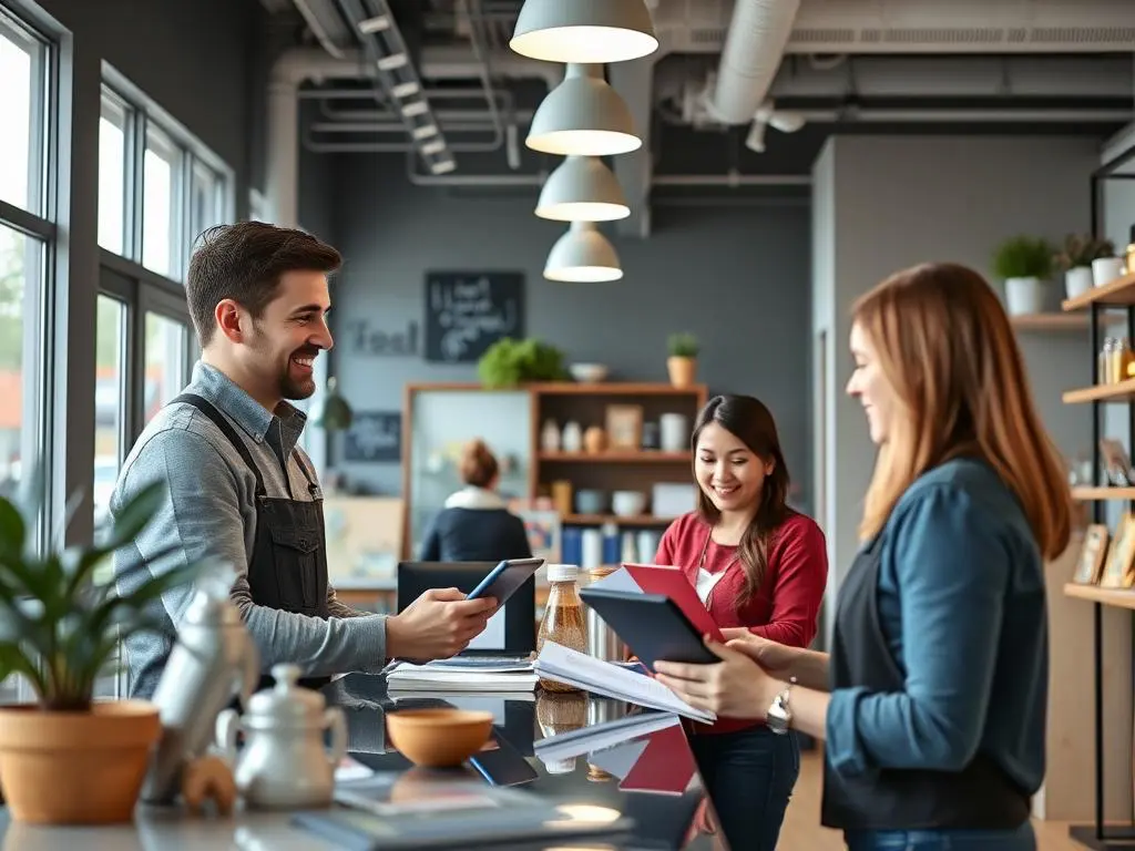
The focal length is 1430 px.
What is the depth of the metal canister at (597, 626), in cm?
329.9
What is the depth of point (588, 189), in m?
4.535
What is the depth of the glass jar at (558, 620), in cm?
271.7
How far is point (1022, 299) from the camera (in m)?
7.004
